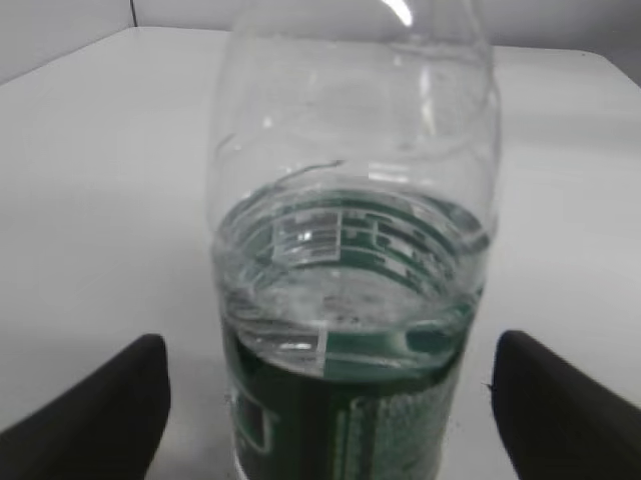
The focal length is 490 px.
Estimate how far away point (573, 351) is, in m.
0.20
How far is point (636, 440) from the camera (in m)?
0.07
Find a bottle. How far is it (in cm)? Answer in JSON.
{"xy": [353, 175], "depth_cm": 31.6}
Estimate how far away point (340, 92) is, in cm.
43.3
